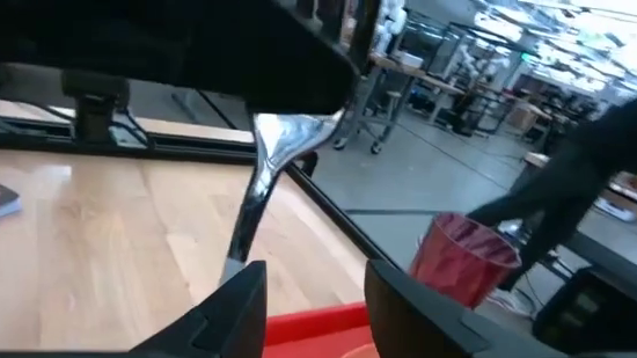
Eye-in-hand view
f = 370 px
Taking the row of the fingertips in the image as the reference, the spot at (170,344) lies below it.
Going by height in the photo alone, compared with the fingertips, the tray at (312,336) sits lower.
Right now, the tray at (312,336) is 32.7 cm from the gripper tips.
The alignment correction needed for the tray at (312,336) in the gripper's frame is 2.6 cm right and 21.9 cm down.
